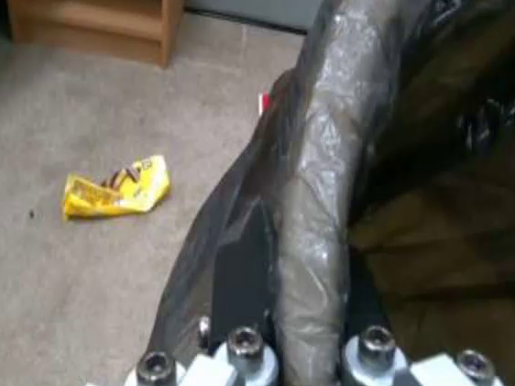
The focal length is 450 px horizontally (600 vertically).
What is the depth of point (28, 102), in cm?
93.9
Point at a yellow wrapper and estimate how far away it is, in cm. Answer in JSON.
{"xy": [136, 189], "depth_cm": 79.1}
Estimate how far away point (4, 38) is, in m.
1.089
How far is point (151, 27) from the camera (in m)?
1.082
